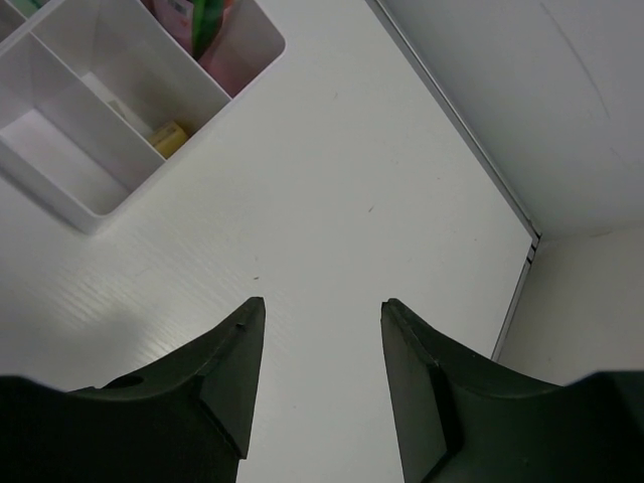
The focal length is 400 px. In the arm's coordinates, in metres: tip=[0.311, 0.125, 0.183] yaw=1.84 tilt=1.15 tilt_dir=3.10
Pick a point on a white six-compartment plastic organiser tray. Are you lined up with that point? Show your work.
White six-compartment plastic organiser tray: at (86, 57)
Spot straight below the gripper: (182, 316)
Error right in the picture: about -0.086 m
Error up in the picture: about 0.176 m
Picture right, in the arm's axes = (cos(yaw), sin(yaw)) = (cos(1.84), sin(1.84)) = (-0.266, 0.964)
Picture up, in the arm's axes = (-sin(yaw), cos(yaw)) = (-0.964, -0.266)
Move = error right * picture right + error up * picture up = -0.086 * (-0.266, 0.964) + 0.176 * (-0.964, -0.266) = (-0.147, -0.130) m
Goal = tip + move = (0.311, 0.125) + (-0.147, -0.130) = (0.164, -0.005) m
Distance to move = sqrt((-0.147)^2 + (-0.130)^2) = 0.196 m
Lined up (within 0.02 m)? 0.196 >= 0.02, so no
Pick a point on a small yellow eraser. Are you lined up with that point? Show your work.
Small yellow eraser: at (171, 136)
Spot straight below the gripper: (182, 316)
Error right in the picture: about -0.030 m
Error up in the picture: about 0.122 m
Picture right, in the arm's axes = (cos(yaw), sin(yaw)) = (cos(1.84), sin(1.84)) = (-0.266, 0.964)
Picture up, in the arm's axes = (-sin(yaw), cos(yaw)) = (-0.964, -0.266)
Move = error right * picture right + error up * picture up = -0.030 * (-0.266, 0.964) + 0.122 * (-0.964, -0.266) = (-0.110, -0.061) m
Goal = tip + move = (0.311, 0.125) + (-0.110, -0.061) = (0.201, 0.064) m
Distance to move = sqrt((-0.110)^2 + (-0.061)^2) = 0.126 m
Lined up (within 0.02 m)? 0.126 >= 0.02, so no
